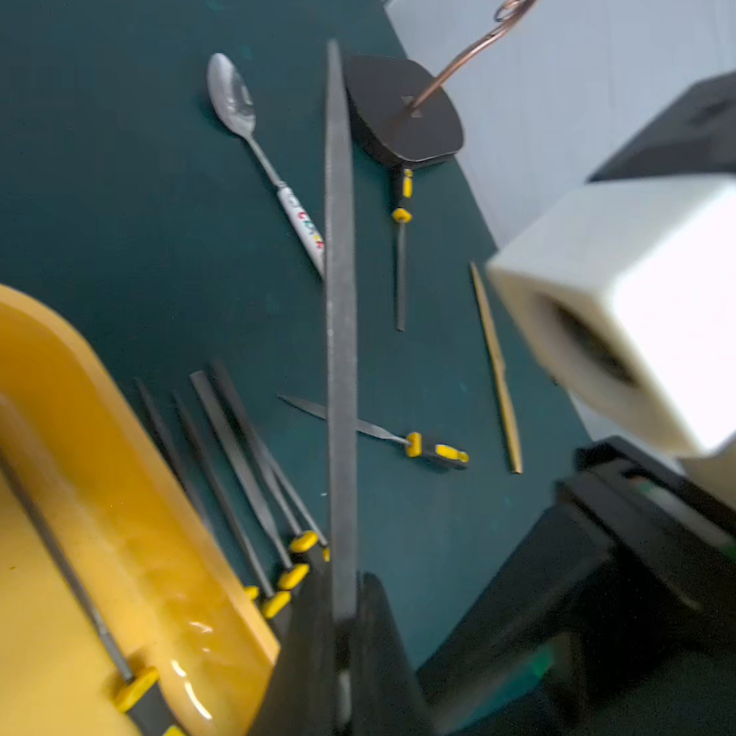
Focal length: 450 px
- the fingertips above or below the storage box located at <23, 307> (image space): below
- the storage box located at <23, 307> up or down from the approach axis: up
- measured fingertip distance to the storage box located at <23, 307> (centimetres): 14
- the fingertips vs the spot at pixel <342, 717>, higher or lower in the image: higher
